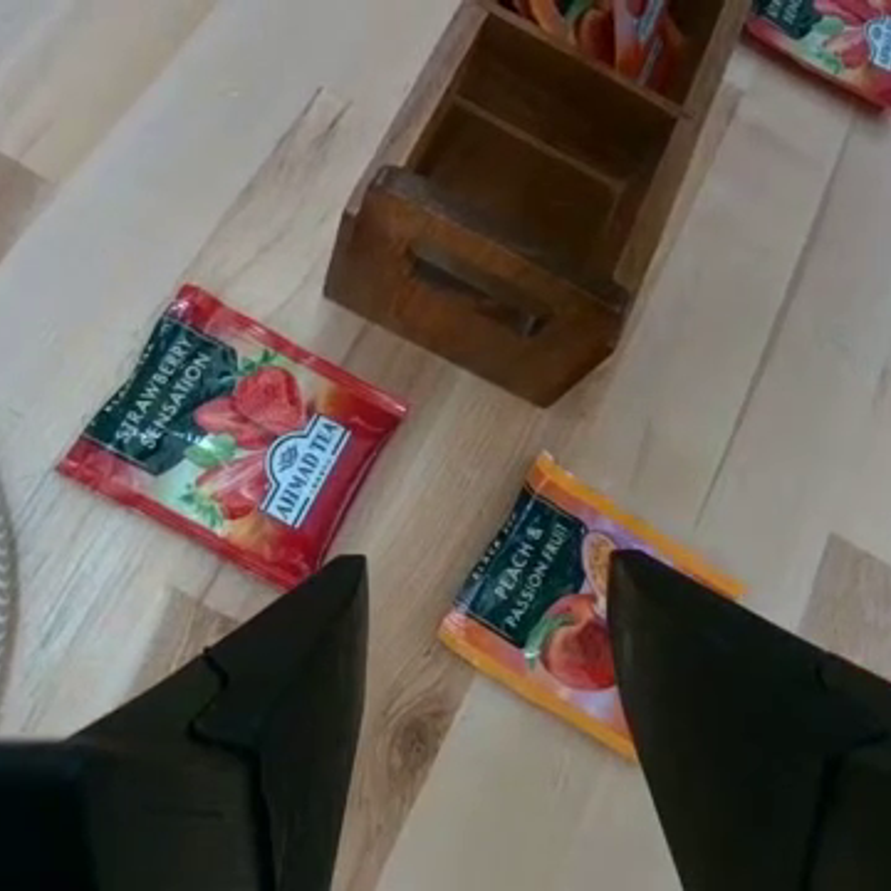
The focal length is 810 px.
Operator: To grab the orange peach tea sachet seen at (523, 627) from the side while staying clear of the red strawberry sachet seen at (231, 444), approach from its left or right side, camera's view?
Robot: right
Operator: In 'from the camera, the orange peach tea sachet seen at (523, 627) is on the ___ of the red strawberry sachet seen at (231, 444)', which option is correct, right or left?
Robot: right
